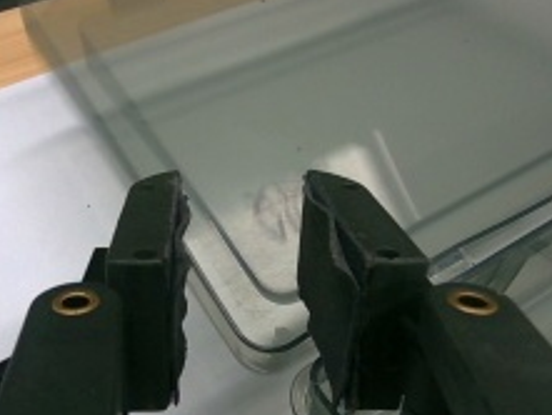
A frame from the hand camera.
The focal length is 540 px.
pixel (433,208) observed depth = 17.2 cm
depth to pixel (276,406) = 12.5 cm
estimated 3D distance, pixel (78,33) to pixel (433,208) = 18.6 cm
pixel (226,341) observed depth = 13.6 cm
